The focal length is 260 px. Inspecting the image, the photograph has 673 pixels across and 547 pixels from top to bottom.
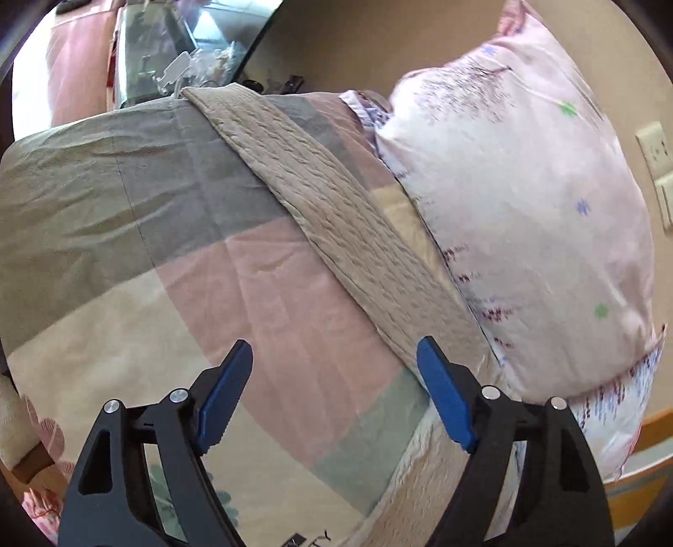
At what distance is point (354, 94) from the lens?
31.2 cm

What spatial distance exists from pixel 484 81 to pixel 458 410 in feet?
1.09

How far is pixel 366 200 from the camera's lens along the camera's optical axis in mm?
243

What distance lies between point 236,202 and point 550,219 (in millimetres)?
306

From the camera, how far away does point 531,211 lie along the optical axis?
217 mm

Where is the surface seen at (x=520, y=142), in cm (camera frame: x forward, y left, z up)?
(19.9, -19.9, 14.5)

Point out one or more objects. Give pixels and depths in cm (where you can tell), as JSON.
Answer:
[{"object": "cluttered glass-topped stand", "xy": [177, 54]}, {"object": "beige ribbed garment", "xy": [319, 211], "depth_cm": 20.5}, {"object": "pink floral pillow", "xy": [525, 202], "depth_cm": 21.7}, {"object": "checked bedspread", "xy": [126, 235], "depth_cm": 11.8}, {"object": "wall switch plate", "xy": [656, 147]}]

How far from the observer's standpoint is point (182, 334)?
126 mm

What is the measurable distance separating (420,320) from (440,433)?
0.401 ft

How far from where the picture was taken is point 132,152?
0.417 ft

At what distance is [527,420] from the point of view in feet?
0.19

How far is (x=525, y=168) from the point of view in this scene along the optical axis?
8.05 inches

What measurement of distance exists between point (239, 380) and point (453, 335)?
0.25 m

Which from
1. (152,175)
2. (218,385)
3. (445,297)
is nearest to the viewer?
(218,385)

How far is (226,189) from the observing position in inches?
6.68

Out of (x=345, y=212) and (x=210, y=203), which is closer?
(x=210, y=203)

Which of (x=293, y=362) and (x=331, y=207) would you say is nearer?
(x=293, y=362)

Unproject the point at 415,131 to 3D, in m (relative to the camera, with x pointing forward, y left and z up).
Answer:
(0.272, -0.097, 0.179)
